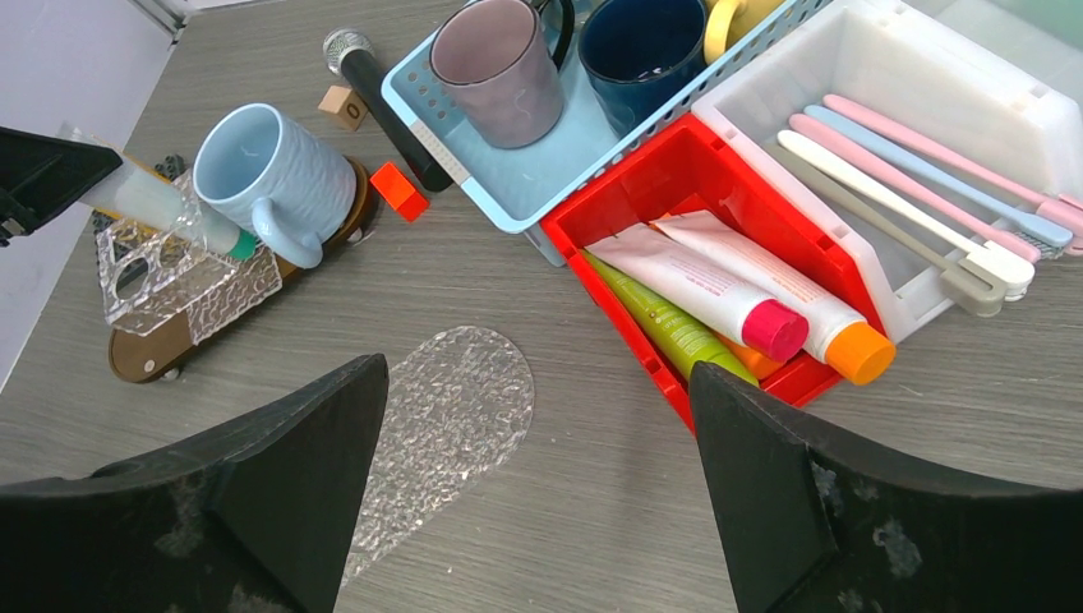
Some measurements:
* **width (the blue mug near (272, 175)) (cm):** 12.8
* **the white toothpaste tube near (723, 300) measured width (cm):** 3.0
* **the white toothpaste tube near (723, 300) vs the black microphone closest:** white toothpaste tube
